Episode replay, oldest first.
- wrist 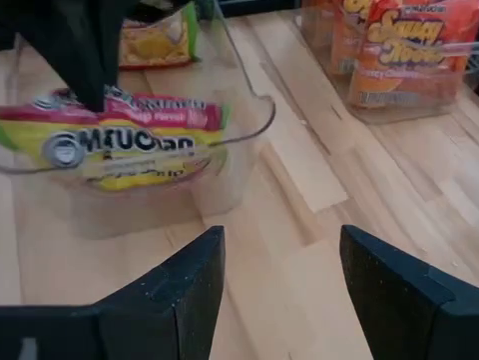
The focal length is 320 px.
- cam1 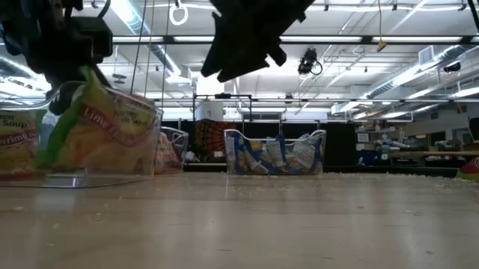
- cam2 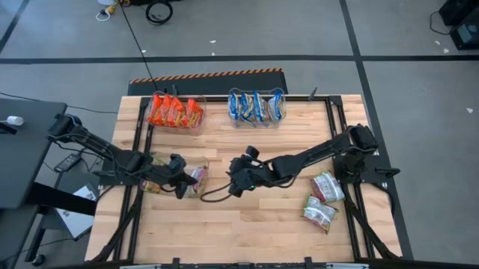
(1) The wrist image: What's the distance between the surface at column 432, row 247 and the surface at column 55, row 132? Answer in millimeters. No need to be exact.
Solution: 305 mm
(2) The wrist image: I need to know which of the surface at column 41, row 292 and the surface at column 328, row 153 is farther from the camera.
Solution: The surface at column 328, row 153
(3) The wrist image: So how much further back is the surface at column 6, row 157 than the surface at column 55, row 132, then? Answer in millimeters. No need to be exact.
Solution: 107 mm
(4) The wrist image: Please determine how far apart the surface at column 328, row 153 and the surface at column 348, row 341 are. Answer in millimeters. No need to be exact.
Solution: 176 mm
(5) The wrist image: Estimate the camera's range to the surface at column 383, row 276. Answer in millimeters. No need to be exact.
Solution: 76 mm
